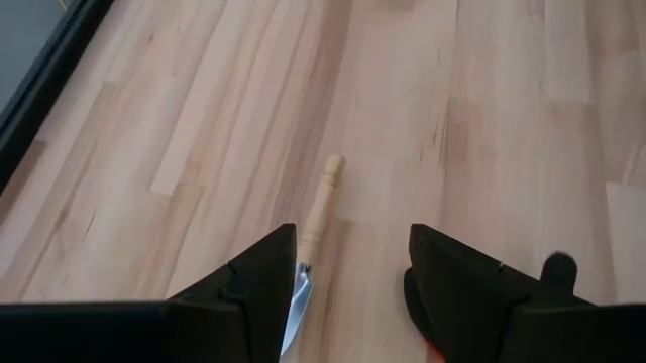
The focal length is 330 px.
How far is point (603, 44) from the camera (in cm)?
33.4
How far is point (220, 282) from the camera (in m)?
0.07
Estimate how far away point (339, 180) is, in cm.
28.4
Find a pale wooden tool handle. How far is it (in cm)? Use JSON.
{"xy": [319, 212], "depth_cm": 26.9}
